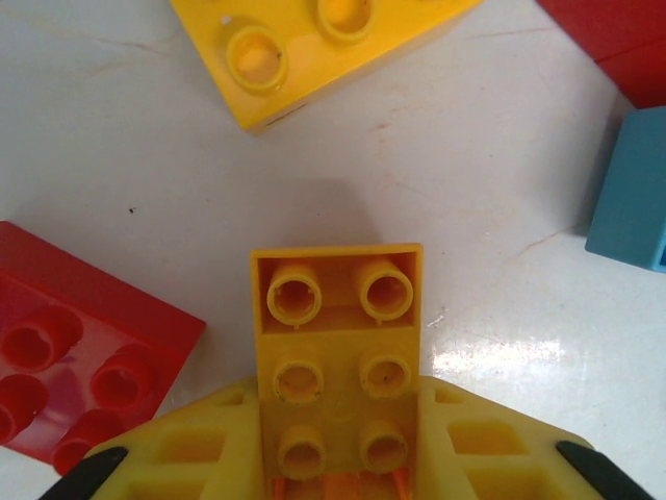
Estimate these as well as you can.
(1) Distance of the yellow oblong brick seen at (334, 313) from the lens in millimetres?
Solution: About 80 mm.
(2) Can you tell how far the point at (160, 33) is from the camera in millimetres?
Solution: About 82 mm.
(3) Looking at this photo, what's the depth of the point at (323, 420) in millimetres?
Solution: It's roughly 79 mm from the lens.
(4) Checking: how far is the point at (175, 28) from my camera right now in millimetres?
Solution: Estimated at 82 mm.
